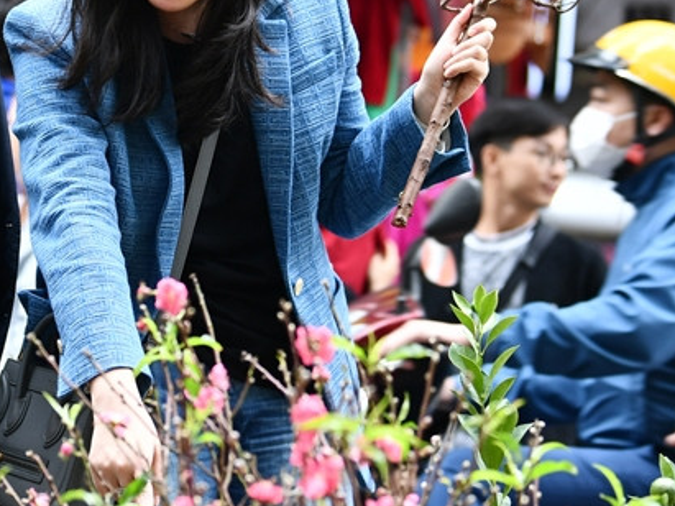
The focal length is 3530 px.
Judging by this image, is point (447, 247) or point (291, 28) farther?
point (447, 247)

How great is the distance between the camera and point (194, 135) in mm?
5444

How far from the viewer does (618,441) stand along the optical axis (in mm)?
8929

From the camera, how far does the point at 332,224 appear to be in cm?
589

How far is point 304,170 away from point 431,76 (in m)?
0.42

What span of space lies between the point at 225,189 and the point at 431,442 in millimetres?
2052

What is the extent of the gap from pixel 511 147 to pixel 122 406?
5.83 m

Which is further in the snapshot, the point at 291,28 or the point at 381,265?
the point at 381,265

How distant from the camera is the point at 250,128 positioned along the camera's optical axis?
5.49 m

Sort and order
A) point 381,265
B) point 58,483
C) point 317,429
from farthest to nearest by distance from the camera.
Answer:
point 381,265 > point 58,483 > point 317,429

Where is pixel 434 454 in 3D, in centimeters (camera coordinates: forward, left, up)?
(348, -10, -20)

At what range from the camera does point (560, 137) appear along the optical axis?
34.6ft

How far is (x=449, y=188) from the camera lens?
34.8ft

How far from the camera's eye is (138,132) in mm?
5428

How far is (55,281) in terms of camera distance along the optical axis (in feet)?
16.8

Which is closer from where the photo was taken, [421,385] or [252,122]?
[252,122]

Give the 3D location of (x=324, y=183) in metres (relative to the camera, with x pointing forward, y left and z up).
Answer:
(5.78, 0.02, 0.11)

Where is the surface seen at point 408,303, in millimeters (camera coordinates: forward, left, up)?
(9768, -195, -138)

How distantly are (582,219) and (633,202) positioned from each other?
15.5ft

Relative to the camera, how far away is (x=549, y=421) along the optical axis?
9.35 metres

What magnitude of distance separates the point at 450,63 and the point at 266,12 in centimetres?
62

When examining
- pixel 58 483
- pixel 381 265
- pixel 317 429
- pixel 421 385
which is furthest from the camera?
pixel 381 265

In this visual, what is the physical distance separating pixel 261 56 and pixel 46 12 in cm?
36
